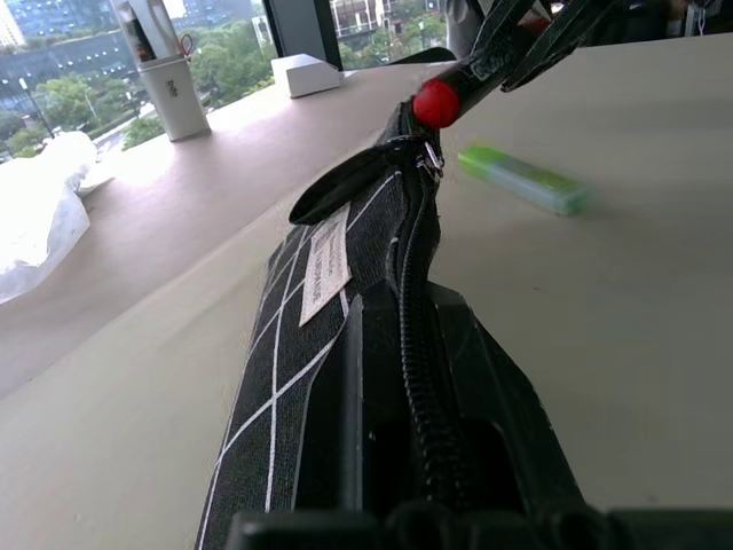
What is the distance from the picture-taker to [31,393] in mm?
228

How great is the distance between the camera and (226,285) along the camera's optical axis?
273 mm

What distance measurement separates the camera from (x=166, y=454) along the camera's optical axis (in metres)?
0.178

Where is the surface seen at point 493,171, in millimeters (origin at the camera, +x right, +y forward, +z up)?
(88, 302, 72)

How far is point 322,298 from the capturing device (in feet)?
0.450

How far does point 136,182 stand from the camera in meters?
0.497

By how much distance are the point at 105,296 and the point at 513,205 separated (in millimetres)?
270

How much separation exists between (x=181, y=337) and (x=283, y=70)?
60.8 centimetres

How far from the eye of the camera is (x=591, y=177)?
0.292 metres

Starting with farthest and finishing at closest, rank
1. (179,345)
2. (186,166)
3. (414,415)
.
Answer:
(186,166)
(179,345)
(414,415)

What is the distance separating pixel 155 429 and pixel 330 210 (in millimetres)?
119

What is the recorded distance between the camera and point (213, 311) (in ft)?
0.834

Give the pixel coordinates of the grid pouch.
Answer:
(345, 298)

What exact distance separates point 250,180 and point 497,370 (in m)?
0.391

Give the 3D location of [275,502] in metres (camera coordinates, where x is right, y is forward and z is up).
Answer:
(-0.019, 0.099, -0.049)

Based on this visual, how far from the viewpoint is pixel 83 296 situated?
0.302 meters

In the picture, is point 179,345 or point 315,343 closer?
point 315,343

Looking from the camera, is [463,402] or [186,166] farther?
[186,166]
